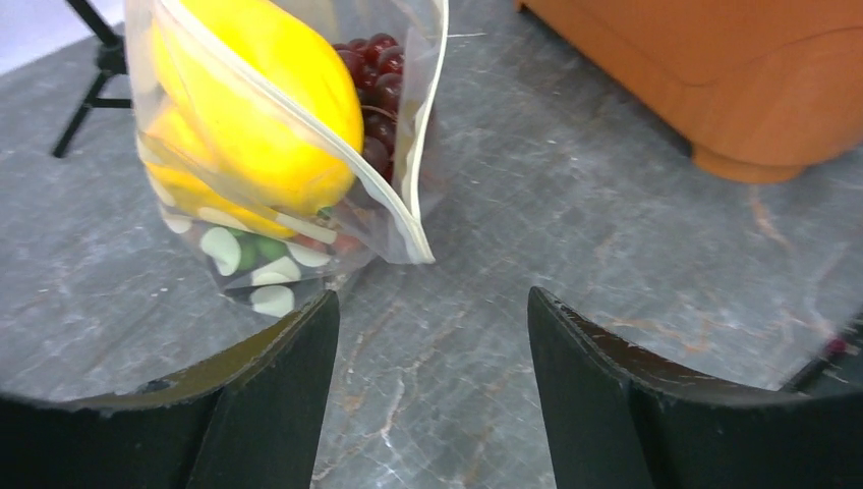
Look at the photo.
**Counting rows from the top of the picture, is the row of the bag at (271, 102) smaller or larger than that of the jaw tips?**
The row number is smaller for the bag at (271, 102).

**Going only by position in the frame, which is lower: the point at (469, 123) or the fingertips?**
The fingertips are lower in the frame.

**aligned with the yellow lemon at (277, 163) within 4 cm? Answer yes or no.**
no

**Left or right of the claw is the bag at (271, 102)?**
In the photo, the bag at (271, 102) is found to the left of the gripper.

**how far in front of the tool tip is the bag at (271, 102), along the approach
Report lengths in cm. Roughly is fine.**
Measured along the approach axis, the fingertips are short of the bag at (271, 102) by 4 cm.

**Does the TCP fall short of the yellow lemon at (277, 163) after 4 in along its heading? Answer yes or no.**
no

